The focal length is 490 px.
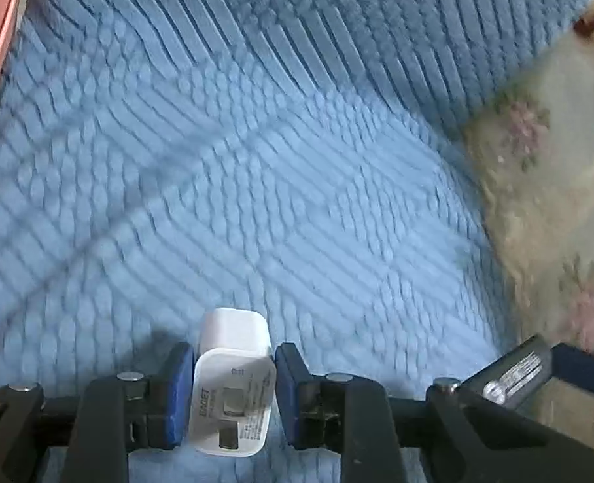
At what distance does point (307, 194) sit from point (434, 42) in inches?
5.83

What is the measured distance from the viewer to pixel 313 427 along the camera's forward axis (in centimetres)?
10.6

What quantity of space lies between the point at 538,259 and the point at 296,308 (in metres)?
0.204

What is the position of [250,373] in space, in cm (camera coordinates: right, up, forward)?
(-1.3, -3.8, 14.0)

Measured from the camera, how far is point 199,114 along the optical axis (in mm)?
283

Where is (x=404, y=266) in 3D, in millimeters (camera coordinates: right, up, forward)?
(69, -16, 314)

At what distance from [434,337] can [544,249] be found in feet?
0.398

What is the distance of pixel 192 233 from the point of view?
24.5 cm

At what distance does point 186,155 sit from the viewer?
0.867ft

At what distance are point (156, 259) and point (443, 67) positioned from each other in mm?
253

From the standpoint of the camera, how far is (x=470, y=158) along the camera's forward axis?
16.23 inches

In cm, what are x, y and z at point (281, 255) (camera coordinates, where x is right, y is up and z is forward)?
(-0.8, -0.7, 26.8)

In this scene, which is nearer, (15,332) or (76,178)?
(15,332)

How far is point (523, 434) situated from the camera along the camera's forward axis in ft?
0.261

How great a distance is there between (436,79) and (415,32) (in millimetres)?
50

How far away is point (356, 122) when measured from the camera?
1.161 ft

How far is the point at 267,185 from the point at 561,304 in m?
0.229

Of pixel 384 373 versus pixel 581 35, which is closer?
pixel 384 373

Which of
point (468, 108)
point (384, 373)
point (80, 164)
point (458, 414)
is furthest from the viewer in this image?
point (468, 108)

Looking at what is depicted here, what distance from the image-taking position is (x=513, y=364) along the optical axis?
20.2 centimetres

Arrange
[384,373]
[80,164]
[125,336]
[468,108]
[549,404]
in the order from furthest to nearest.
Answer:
[468,108] → [549,404] → [384,373] → [80,164] → [125,336]

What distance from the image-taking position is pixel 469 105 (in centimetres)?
38.1

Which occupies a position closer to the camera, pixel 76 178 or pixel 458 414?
pixel 458 414
